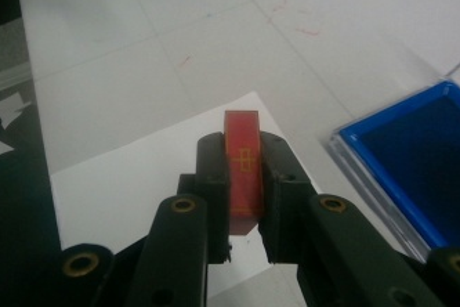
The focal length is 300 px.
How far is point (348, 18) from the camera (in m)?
0.246
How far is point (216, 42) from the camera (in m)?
0.245
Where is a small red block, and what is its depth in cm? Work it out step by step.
Position in the image: (242, 173)
Endpoints: (240, 111), (248, 233)
Apparent size = sqrt((248 - 240)^2 + (233 - 111)^2) = 122 px
Actual size: about 3.9 cm
Depth = focal length * actual size / apparent size = 300 * 3.9 / 122 = 9.6 cm
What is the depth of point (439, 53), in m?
0.221
